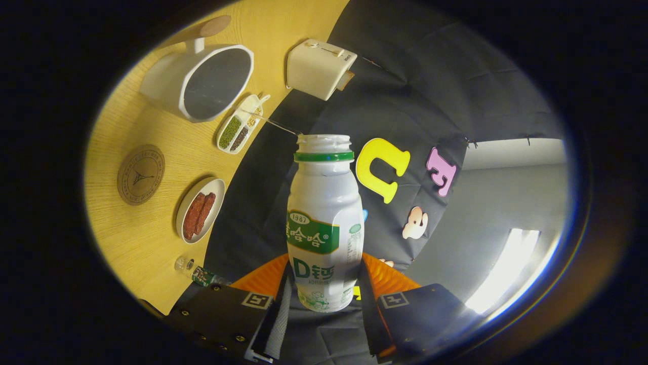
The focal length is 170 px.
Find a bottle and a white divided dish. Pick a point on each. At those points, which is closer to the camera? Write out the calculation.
Bottle: pixel (325, 219), depth ≈ 9.1 cm
White divided dish: pixel (250, 103), depth ≈ 38.9 cm
Comparison: 9.1 < 38.9
Closer: bottle
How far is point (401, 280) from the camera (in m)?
0.087
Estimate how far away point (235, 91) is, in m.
0.138
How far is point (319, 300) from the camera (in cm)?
11.0
